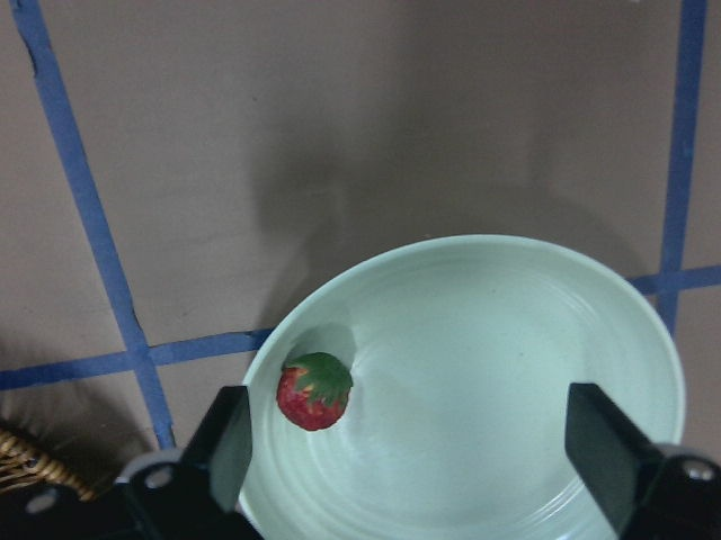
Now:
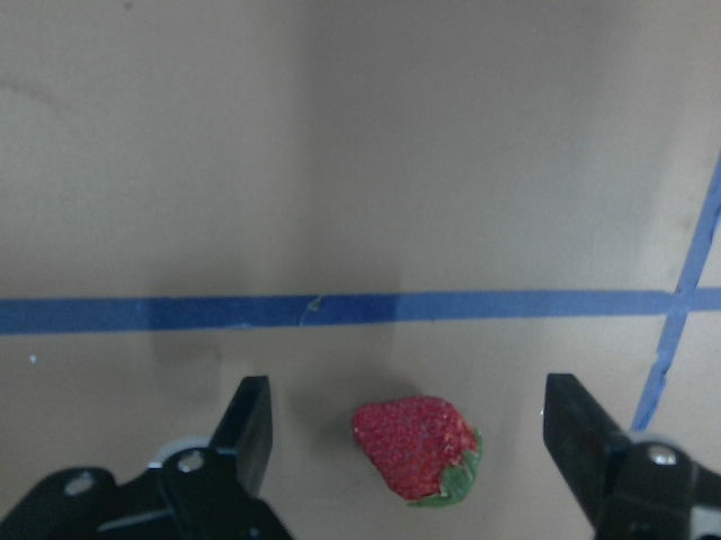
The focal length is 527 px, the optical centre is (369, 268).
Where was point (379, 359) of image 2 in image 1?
out of view
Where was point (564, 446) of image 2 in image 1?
on the gripper
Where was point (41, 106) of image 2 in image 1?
out of view
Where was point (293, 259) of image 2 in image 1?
out of view
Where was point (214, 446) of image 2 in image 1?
on the gripper
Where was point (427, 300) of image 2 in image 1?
out of view
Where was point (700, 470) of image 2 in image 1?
on the gripper
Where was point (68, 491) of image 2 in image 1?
on the gripper
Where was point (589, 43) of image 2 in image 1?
out of view
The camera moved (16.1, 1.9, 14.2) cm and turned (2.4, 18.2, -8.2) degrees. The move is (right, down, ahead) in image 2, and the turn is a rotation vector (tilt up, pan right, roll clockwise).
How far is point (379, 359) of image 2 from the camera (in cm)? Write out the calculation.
Match in image 1: out of view, so can't triangulate
Depth by eye ≈ 16.5 cm
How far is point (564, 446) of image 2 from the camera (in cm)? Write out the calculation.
Match in image 1: it moves with the camera, so can't triangulate
Depth by eye ≈ 13.4 cm
